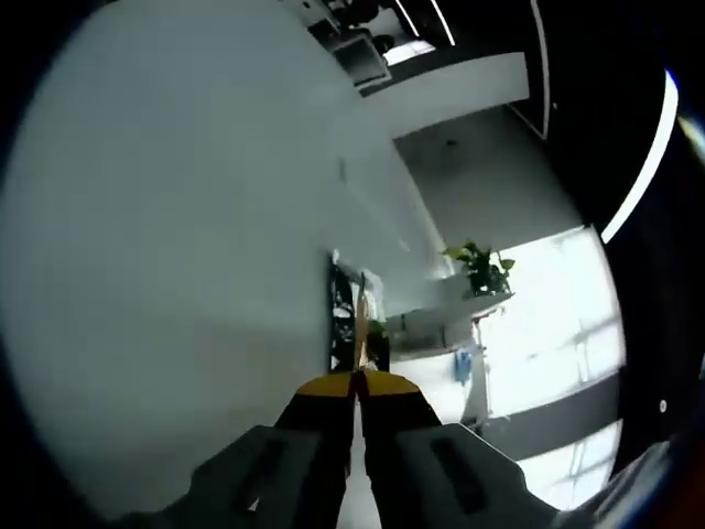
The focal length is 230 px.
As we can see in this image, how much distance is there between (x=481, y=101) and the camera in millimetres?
2006

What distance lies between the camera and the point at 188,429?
0.073 meters

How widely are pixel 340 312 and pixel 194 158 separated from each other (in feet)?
0.605

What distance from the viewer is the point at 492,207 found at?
240.8 cm

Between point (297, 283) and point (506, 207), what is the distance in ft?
9.515

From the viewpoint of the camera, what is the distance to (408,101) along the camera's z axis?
6.924 feet

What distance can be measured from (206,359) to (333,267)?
156mm

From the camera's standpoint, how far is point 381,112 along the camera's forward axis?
224.8 cm

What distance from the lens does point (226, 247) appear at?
0.135m

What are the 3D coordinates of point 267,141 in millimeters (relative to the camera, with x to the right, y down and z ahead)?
(-88, -120, 193)

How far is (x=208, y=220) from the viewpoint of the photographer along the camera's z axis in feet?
0.412

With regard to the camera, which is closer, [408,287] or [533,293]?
[408,287]

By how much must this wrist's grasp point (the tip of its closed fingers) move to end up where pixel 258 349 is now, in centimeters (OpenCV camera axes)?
(-6.1, 0.5, 1.1)

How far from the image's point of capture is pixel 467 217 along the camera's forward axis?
8.326ft

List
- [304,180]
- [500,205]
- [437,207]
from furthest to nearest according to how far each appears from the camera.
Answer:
[437,207] → [500,205] → [304,180]

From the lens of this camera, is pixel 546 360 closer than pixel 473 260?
No

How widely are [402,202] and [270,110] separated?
522mm

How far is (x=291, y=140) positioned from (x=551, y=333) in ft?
8.900

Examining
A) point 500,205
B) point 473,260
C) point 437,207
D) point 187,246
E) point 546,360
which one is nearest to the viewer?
point 187,246

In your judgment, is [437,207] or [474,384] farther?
[437,207]

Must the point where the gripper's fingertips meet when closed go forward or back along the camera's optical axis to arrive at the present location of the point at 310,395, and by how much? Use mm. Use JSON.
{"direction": "back", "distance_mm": 39}

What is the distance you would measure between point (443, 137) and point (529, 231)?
1894 mm

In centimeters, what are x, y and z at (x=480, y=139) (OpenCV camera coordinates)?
(180.0, -182.1, 269.4)

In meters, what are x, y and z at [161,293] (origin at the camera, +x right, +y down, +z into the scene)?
(-0.100, 0.015, 0.088)

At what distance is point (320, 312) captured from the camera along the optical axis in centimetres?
20.3

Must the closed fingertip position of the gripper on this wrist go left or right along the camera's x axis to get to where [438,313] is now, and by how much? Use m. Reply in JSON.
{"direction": "right", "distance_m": 0.100}

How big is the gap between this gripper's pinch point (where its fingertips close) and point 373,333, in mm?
148
